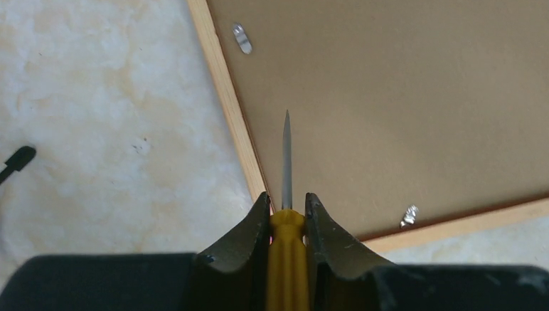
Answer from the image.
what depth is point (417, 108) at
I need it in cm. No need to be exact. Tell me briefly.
24 centimeters from the camera.
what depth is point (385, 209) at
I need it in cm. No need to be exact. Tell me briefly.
26 centimeters from the camera.
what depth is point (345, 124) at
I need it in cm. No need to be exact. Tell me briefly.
24 centimeters from the camera.
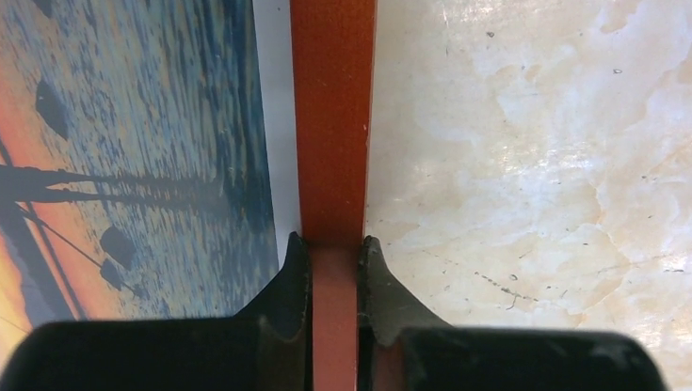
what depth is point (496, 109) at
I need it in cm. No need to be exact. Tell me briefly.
13 centimeters from the camera.
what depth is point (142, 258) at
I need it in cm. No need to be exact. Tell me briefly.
17 centimeters from the camera.
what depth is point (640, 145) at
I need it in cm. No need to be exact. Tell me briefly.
13 centimeters from the camera.
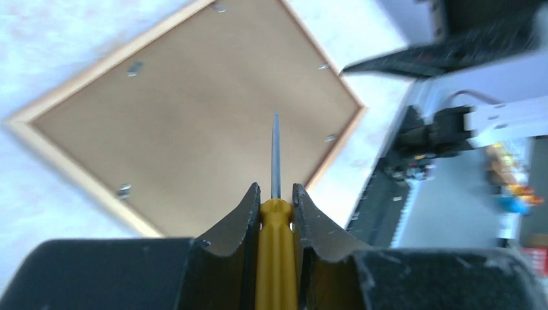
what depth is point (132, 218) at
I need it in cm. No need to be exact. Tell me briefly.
33 centimeters from the camera.
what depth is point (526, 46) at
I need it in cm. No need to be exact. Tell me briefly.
16 centimeters from the camera.
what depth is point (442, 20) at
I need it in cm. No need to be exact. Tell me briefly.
22 centimeters from the camera.
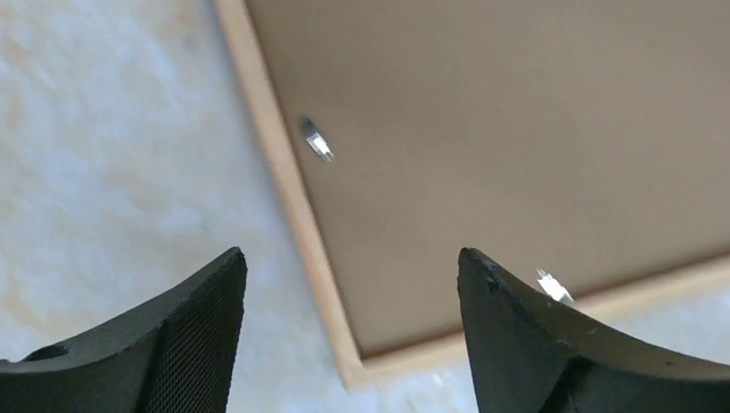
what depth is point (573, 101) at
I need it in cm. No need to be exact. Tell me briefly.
27 centimeters from the camera.
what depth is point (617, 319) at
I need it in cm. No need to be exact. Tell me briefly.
29 centimeters from the camera.
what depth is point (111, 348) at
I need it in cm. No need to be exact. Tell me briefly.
8 centimeters from the camera.
